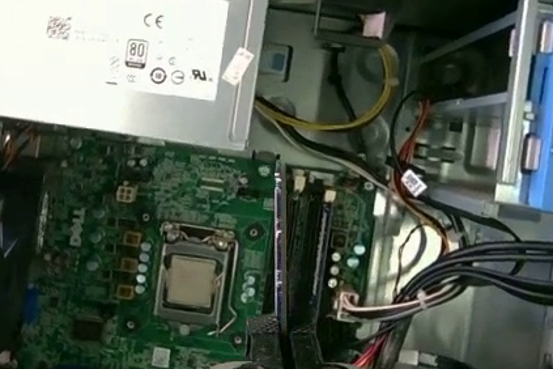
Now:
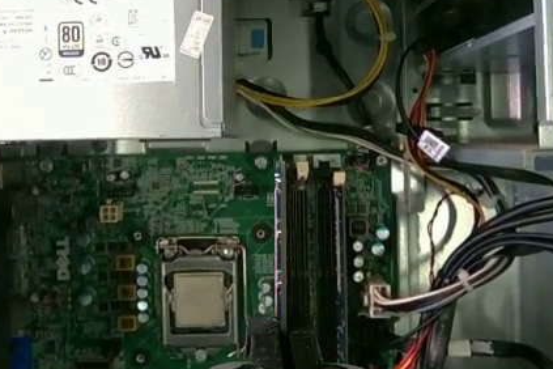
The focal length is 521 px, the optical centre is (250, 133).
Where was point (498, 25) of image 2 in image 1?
[482, 93]
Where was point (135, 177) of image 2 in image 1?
[152, 165]
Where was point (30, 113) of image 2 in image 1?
[94, 107]
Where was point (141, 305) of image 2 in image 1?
[140, 278]
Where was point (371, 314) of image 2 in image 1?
[338, 317]
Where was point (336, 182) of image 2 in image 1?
[327, 199]
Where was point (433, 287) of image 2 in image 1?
[394, 301]
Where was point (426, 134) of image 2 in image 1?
[409, 172]
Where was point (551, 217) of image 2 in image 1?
[503, 258]
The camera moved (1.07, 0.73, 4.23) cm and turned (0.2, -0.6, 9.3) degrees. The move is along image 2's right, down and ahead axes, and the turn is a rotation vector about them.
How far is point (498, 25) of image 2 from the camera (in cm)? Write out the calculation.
Match in image 1: (482, 93)
Lens distortion: small
Without the rotation = (482, 93) rotated by (-0.2, 0.6, -9.3) degrees = (479, 57)
Parallax in y = 57 − 25 = 32 px
Pixels from centre = 57 − 133 = -76 px
Depth = (focal length × move down − pixels from centre × move ahead) / parallax = (521 × 0.73 − (-76) × 4.23) / 32 = (380.33 − (-321.48)) / 32 = 701.81 / 32 = 21.9 cm
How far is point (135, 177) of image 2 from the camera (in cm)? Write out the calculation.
Match in image 1: (152, 165)
Lens distortion: small
Without the rotation = (152, 165) rotated by (-0.2, 0.6, -9.3) degrees = (164, 182)
Parallax in x = 164 − 135 = 29 px
Pixels from centre = 164 − 250 = -86 px
Depth = (focal length × move right − pixels from centre × move ahead) / parallax = (521 × 1.07 − (-86) × 4.23) / 29 = (557.47 − (-363.78)) / 29 = 921.25 / 29 = 31.8 cm
